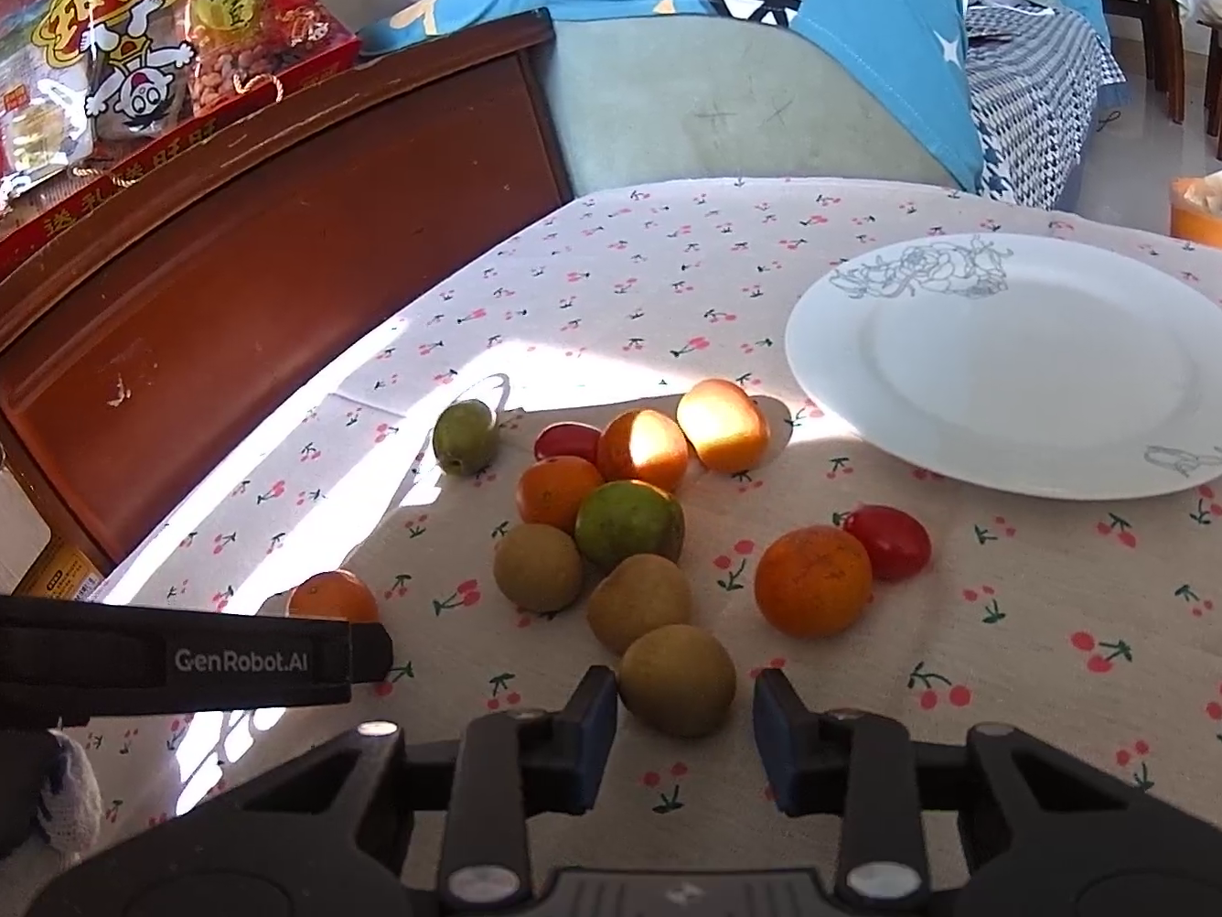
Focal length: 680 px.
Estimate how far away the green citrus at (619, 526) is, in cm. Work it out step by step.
Physical size ≈ 3.3 cm
Endpoints: (574, 534), (683, 516)
Size in pixels = sqrt((683 - 574)^2 + (534 - 516)^2) = 110 px
Distance from the camera = focal length * physical size / size in pixels = 680 * 3.3 / 110 = 20.4 cm
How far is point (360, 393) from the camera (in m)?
0.34
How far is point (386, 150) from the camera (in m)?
0.37
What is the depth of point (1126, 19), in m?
2.15
